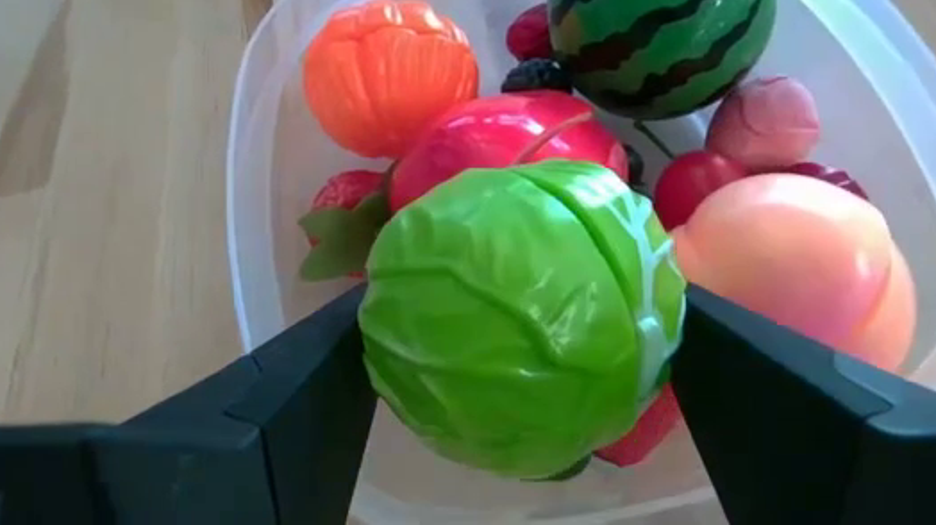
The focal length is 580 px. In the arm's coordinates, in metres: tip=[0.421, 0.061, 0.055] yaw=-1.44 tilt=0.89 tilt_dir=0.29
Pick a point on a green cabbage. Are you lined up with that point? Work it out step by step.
Green cabbage: at (520, 316)
Spot straight below the gripper: (526, 305)
Offset right in the picture ≈ 0.003 m
Offset up in the picture ≈ -0.014 m
Picture right, in the arm's axes = (cos(yaw), sin(yaw)) = (cos(-1.44), sin(-1.44)) = (0.130, -0.991)
Picture up, in the arm's axes = (-sin(yaw), cos(yaw)) = (0.991, 0.130)
Move = offset right × picture right + offset up × picture up = 0.003 × (0.130, -0.991) + (-0.014) × (0.991, 0.130) = (-0.013, -0.005) m
New position = tip + move = (0.421, 0.061) + (-0.013, -0.005) = (0.408, 0.056) m
Length of the move = √((-0.013)² + (-0.005)²) = 0.014 m
Lined up (within 0.02 m)? 0.014 < 0.02, so yes
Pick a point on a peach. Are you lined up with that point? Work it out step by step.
Peach: at (793, 261)
Spot straight below the gripper: (526, 305)
Offset right in the picture ≈ 0.050 m
Offset up in the picture ≈ 0.007 m
Picture right, in the arm's axes = (cos(yaw), sin(yaw)) = (cos(-1.44), sin(-1.44)) = (0.130, -0.991)
Picture up, in the arm's axes = (-sin(yaw), cos(yaw)) = (0.991, 0.130)
Move = offset right × picture right + offset up × picture up = 0.050 × (0.130, -0.991) + 0.007 × (0.991, 0.130) = (0.013, -0.049) m
New position = tip + move = (0.421, 0.061) + (0.013, -0.049) = (0.434, 0.012) m
Length of the move = √(0.013² + (-0.049)²) = 0.051 m
Lined up (within 0.02 m)? 0.051 ≥ 0.02, so no
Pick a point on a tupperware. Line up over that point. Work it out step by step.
Tupperware: at (272, 79)
Spot straight below the gripper: (526, 305)
Offset right in the picture ≈ -0.095 m
Offset up in the picture ≈ 0.111 m
Picture right, in the arm's axes = (cos(yaw), sin(yaw)) = (cos(-1.44), sin(-1.44)) = (0.130, -0.991)
Picture up, in the arm's axes = (-sin(yaw), cos(yaw)) = (0.991, 0.130)
Move = offset right × picture right + offset up × picture up = -0.095 × (0.130, -0.991) + 0.111 × (0.991, 0.130) = (0.098, 0.109) m
New position = tip + move = (0.421, 0.061) + (0.098, 0.109) = (0.519, 0.170) m
Length of the move = √(0.098² + 0.109²) = 0.147 m
Already lined up (within 0.02 m)? 0.147 ≥ 0.02, so no
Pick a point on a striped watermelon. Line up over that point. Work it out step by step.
Striped watermelon: at (661, 0)
Spot straight below the gripper: (526, 305)
Offset right in the picture ≈ 0.035 m
Offset up in the picture ≈ 0.070 m
Picture right, in the arm's axes = (cos(yaw), sin(yaw)) = (cos(-1.44), sin(-1.44)) = (0.130, -0.991)
Picture up, in the arm's axes = (-sin(yaw), cos(yaw)) = (0.991, 0.130)
Move = offset right × picture right + offset up × picture up = 0.035 × (0.130, -0.991) + 0.070 × (0.991, 0.130) = (0.074, -0.026) m
New position = tip + move = (0.421, 0.061) + (0.074, -0.026) = (0.495, 0.035) m
Length of the move = √(0.074² + (-0.026)²) = 0.078 m
Already lined up (within 0.02 m)? 0.078 ≥ 0.02, so no
